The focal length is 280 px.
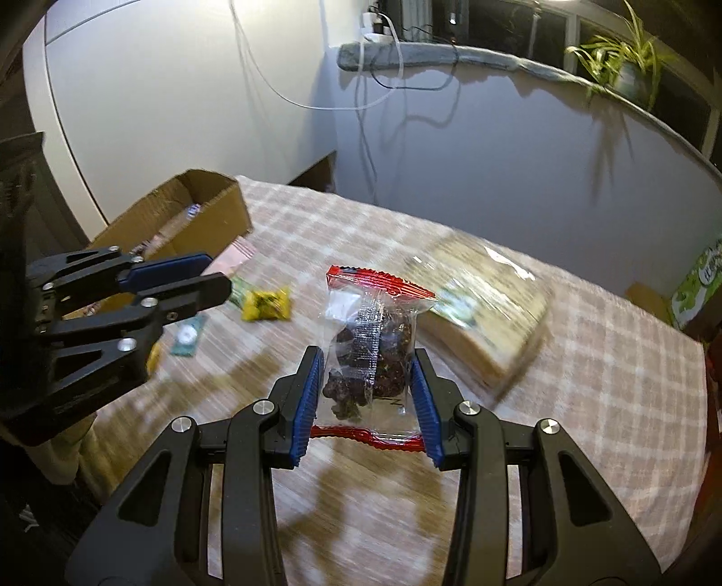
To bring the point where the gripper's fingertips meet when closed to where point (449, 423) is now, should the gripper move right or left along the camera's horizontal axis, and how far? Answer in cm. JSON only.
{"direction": "right", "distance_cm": 2.5}

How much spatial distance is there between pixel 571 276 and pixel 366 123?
633 millimetres

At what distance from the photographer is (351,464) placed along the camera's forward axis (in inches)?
5.81

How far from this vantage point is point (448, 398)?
0.084m

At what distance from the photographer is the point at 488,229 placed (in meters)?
0.693

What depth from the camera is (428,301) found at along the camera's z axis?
0.433 ft

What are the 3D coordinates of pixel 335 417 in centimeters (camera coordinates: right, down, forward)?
(-1.1, 5.6, 10.8)

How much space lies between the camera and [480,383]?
174 mm

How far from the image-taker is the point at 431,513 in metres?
0.122

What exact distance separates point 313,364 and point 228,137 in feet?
1.692

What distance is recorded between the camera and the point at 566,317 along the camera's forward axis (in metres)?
0.202

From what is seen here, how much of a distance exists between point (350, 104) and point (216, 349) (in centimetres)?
68.3

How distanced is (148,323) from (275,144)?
1.890 ft

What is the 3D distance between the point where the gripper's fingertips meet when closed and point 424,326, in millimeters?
83

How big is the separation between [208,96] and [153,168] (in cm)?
16.2

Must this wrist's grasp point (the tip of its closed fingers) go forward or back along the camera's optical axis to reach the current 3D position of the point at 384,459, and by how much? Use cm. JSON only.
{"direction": "forward", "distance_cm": 2.0}

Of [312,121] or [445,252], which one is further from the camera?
[312,121]

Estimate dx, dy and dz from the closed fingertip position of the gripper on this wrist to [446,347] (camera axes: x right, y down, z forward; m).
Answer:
(0.059, 0.009, 0.062)

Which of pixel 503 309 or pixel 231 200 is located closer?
pixel 503 309

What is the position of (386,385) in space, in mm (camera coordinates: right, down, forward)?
(9, 39, 103)

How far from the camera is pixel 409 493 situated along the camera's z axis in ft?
0.434

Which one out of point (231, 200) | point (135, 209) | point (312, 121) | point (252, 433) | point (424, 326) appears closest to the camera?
point (252, 433)

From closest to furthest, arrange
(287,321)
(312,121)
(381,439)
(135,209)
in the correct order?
(381,439), (287,321), (135,209), (312,121)

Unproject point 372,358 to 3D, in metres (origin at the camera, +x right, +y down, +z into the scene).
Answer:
(0.004, 0.028, 0.102)

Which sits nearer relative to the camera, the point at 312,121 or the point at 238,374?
the point at 238,374

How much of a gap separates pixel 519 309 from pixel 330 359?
0.136 metres

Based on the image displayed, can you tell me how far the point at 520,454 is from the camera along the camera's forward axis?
0.061m
